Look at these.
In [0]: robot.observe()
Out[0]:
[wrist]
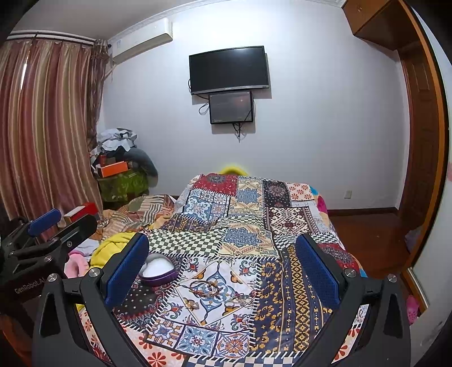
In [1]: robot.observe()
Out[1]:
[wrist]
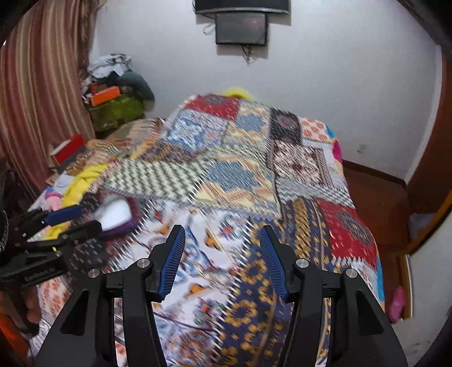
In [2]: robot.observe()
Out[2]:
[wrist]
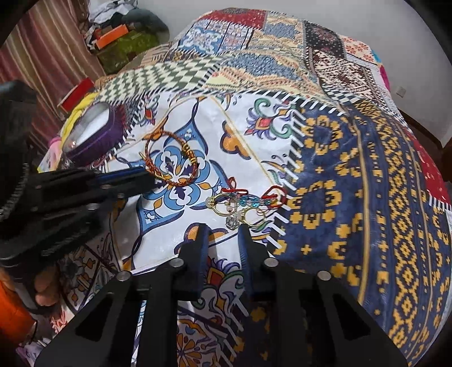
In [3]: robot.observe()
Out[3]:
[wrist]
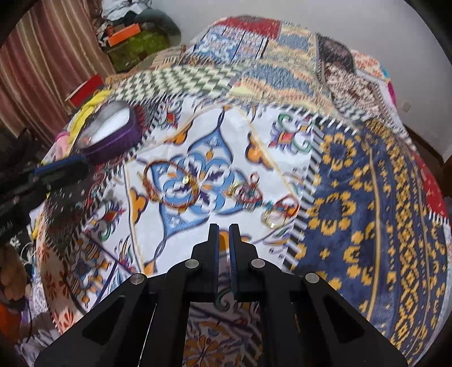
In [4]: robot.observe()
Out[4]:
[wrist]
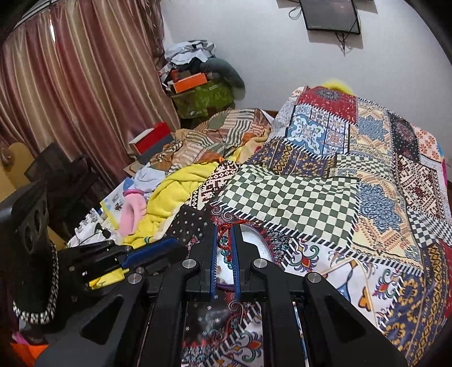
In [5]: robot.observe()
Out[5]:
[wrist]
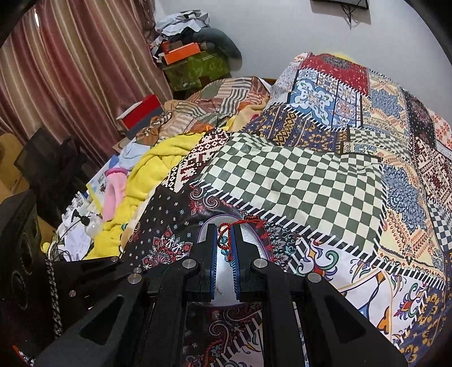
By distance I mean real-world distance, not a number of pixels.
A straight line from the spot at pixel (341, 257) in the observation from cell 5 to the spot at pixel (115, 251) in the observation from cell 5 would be 16.6 inches long.
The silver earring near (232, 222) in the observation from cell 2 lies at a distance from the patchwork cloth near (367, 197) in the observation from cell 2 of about 3.9 inches.
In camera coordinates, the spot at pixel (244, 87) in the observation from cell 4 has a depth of 58.8 inches.
